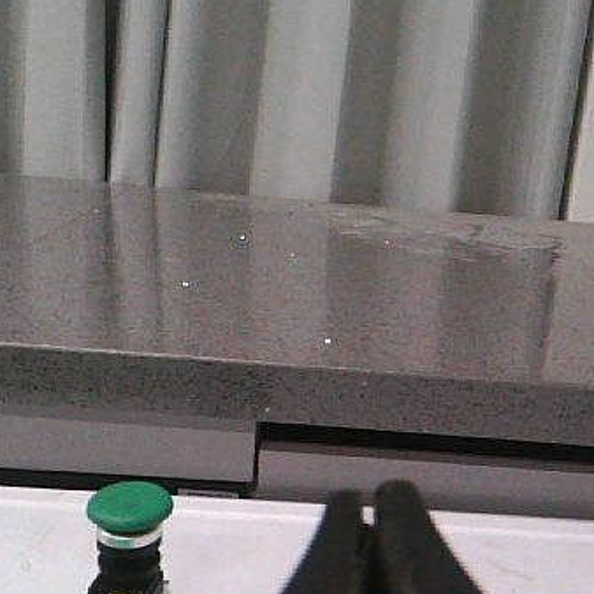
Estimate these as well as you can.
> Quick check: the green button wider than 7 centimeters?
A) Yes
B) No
B
